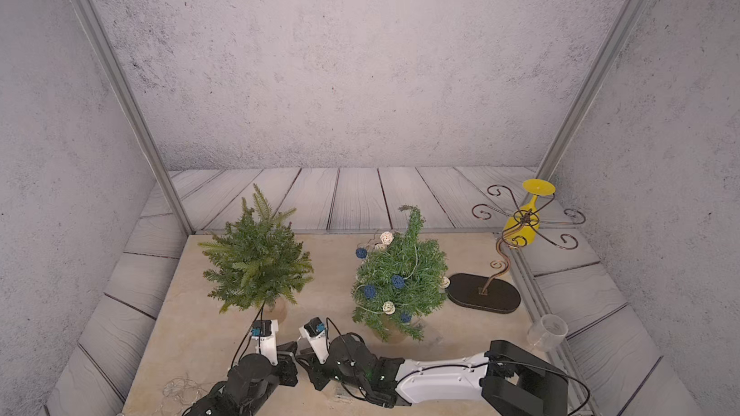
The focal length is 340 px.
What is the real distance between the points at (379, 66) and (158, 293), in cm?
90.5
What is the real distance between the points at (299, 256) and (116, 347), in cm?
51.2
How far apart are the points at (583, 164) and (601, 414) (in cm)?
65.4
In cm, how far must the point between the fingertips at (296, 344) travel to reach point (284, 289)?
13.0
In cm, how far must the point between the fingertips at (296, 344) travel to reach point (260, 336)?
13.9
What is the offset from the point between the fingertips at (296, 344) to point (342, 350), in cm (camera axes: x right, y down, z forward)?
10.1, -2.5, -14.5
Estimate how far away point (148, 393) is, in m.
0.867
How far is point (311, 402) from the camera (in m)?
0.853
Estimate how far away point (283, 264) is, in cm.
81.5
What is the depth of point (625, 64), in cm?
79.7
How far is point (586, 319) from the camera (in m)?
0.929
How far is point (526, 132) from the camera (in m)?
0.992
